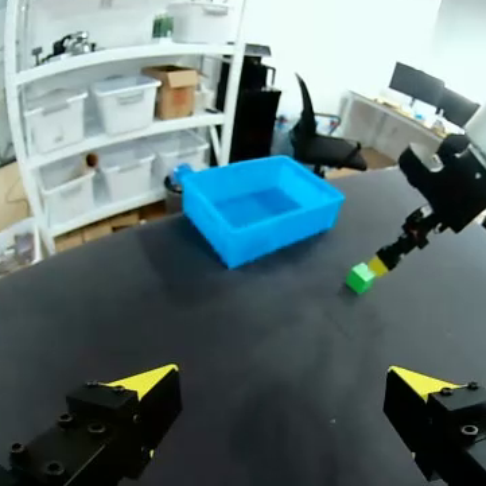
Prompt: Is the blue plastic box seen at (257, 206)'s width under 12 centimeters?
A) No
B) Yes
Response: A) No

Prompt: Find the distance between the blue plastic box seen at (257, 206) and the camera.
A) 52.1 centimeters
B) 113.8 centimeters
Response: A) 52.1 centimeters

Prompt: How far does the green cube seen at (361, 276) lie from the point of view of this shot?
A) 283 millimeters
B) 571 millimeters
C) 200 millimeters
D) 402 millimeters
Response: D) 402 millimeters

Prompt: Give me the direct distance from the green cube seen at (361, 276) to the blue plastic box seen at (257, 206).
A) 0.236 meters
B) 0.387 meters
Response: A) 0.236 meters

